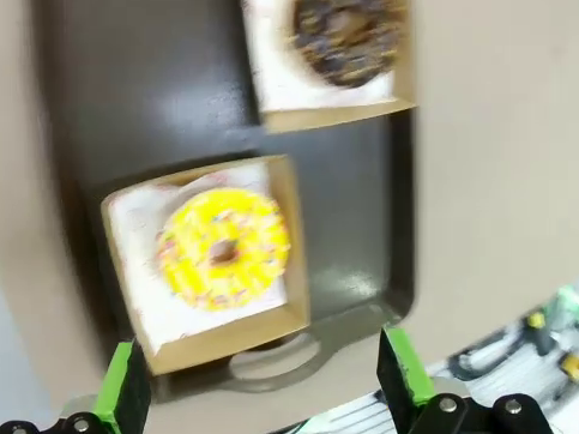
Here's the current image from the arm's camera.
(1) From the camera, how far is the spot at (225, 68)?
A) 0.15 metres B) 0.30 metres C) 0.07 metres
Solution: B)
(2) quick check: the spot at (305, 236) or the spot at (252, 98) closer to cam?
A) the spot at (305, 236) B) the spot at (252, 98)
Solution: B)
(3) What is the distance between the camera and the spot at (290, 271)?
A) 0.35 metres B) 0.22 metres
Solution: A)
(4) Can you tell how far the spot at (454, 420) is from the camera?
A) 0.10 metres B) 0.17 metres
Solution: A)
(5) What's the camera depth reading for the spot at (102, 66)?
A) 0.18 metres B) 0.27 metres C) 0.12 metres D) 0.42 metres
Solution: B)
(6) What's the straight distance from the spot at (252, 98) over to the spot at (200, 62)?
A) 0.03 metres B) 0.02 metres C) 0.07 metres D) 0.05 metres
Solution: D)
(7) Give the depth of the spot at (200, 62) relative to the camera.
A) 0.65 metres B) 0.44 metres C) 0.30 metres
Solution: C)
